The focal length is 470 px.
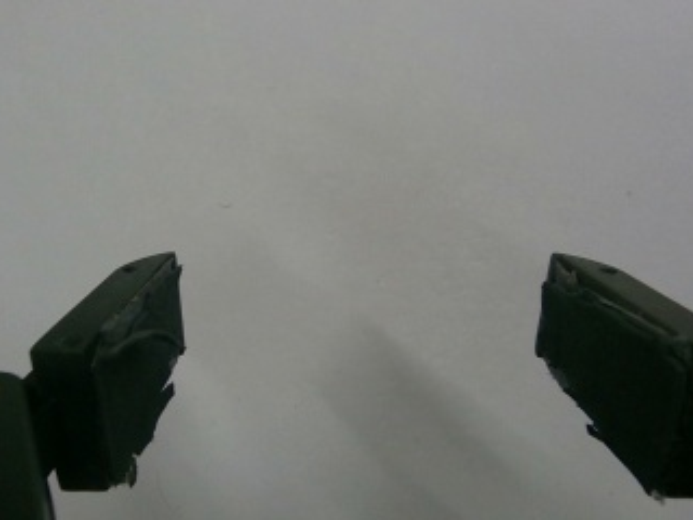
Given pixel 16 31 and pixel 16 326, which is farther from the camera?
pixel 16 31

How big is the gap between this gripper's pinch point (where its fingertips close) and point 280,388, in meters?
0.047

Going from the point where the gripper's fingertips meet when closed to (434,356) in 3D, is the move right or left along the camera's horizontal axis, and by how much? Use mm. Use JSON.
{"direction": "right", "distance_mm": 25}

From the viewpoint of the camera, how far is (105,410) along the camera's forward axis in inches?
2.53

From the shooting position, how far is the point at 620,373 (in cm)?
7.6

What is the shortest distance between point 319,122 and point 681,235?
13.5 centimetres

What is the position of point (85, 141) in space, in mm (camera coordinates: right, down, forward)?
(-104, -47, 181)

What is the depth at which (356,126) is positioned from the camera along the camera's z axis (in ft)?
0.612

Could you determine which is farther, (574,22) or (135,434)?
(574,22)

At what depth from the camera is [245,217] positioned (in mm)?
167

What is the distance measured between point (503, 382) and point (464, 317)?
2.2cm

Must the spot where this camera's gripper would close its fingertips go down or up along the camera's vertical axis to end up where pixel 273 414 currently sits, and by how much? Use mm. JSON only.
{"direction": "down", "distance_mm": 39}

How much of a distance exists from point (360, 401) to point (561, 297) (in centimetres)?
7.0

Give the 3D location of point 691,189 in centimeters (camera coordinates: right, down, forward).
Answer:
(12.3, -2.5, 17.6)

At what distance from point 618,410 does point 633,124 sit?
15.2 cm

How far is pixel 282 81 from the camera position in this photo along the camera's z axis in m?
0.197

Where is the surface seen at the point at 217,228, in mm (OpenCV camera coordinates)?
(-46, -11, 164)

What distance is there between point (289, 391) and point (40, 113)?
0.515ft

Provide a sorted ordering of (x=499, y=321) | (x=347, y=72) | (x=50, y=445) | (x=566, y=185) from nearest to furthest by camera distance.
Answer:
(x=50, y=445) < (x=499, y=321) < (x=566, y=185) < (x=347, y=72)

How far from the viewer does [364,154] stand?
0.180 m

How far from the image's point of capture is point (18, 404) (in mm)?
58

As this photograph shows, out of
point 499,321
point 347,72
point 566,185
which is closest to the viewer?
point 499,321

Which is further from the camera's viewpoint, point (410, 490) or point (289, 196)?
point (289, 196)

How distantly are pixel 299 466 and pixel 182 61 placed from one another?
17.2 centimetres

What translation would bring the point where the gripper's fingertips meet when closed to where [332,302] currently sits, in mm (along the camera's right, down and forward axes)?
(-6, 7, 40)

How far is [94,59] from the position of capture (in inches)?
7.95

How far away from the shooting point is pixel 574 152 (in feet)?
0.600
